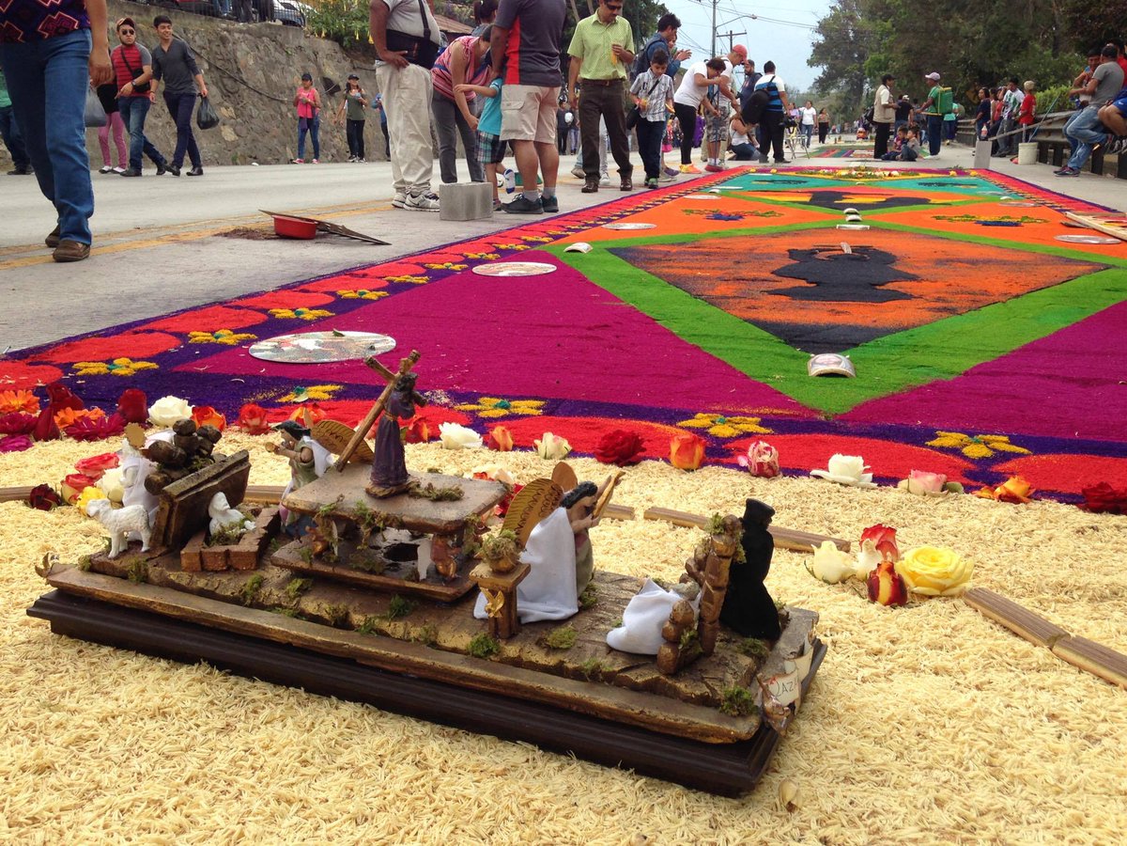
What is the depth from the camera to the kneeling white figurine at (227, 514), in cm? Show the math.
Edge pixels: (208, 524), (254, 524)
Actual size across the line of sight ≈ 8.5 cm
Size in the image = 254 - 208 = 46 px
Focal length ≈ 970 px
Distance = focal length × actual size / size in the image = 970 × 8.5 / 46 = 179.2 cm
